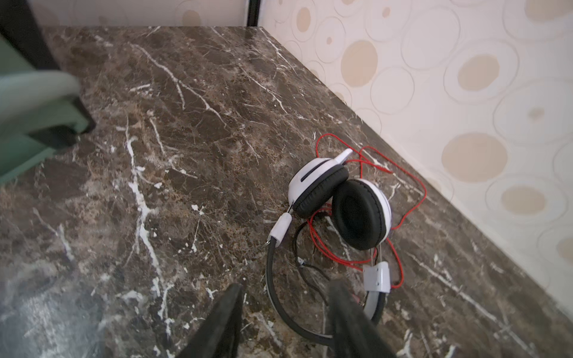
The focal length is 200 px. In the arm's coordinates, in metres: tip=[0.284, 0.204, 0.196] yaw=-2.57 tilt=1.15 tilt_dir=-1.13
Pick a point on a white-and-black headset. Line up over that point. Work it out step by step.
White-and-black headset: at (360, 214)
Going straight down, the gripper lands at: (238, 323)
Gap right in the picture ≈ 0.151 m
Gap up in the picture ≈ 0.120 m
Picture right, in the arm's axes = (cos(yaw), sin(yaw)) = (cos(-2.57), sin(-2.57)) = (-0.841, -0.541)
Picture up, in the arm's axes = (-sin(yaw), cos(yaw)) = (0.541, -0.841)
Move = gap right · picture right + gap up · picture up = 0.151 · (-0.841, -0.541) + 0.120 · (0.541, -0.841) = (-0.062, -0.183) m
Target = tip + move = (0.284, 0.204) + (-0.062, -0.183) = (0.222, 0.021) m
Length of the move = √((-0.062)² + (-0.183)²) = 0.193 m
Already lined up (within 0.02 m)? 0.193 ≥ 0.02, so no
